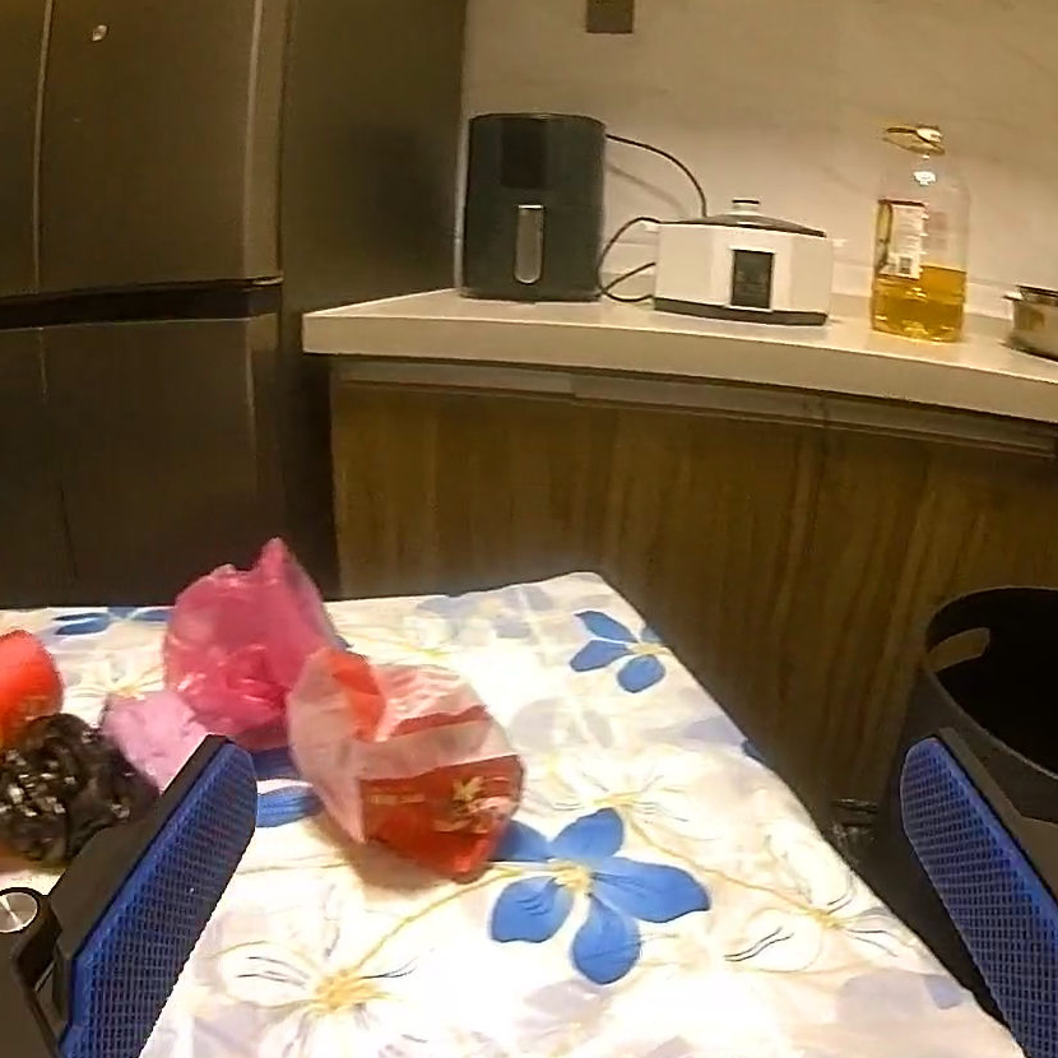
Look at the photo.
Suppose a sheet of paper hides the photo's right half. Would most of the pink plastic bag at <246, 630> be hidden?
(a) yes
(b) no
b
Which way should the pink plastic bag at <246, 630> slide to reach the farther side edge of the photo, right or left?
(a) left
(b) right
b
